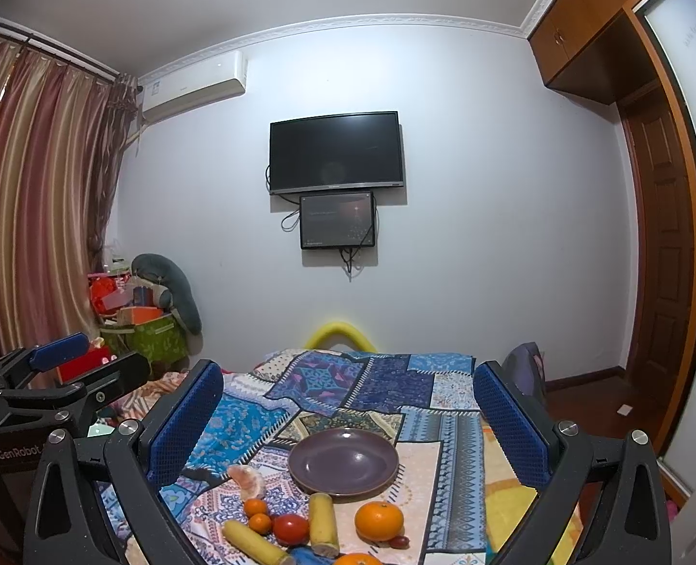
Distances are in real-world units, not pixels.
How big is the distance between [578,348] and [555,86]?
5.791ft

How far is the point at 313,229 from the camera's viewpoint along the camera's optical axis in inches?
60.73

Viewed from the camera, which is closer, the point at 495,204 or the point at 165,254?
the point at 495,204

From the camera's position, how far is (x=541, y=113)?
1379 millimetres

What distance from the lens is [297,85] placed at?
1.533m

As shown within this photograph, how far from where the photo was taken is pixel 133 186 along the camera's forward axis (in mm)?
1722

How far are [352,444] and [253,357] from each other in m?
1.360

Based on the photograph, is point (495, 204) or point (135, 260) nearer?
point (495, 204)

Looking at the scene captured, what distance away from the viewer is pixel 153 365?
1.156 meters

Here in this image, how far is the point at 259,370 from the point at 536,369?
4.582 feet

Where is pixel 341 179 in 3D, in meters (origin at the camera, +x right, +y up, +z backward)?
(-0.035, 0.541, -1.505)

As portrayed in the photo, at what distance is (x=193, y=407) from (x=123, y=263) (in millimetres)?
2224

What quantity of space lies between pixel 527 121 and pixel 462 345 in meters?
1.434

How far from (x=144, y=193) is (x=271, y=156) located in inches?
41.49

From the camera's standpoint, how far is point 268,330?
170.7 centimetres

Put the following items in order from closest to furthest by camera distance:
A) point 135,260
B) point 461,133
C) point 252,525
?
point 252,525, point 461,133, point 135,260

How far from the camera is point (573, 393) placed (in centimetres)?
145.9

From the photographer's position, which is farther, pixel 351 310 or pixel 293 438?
pixel 351 310

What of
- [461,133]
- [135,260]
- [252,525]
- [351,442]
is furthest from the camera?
[135,260]

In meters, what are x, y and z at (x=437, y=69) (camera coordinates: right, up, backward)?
(0.550, 1.305, -1.429)

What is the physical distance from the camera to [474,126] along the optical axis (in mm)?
1451

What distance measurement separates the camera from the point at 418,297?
1596mm

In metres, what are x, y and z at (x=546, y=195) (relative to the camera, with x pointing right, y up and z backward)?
(1.182, 0.515, -1.443)
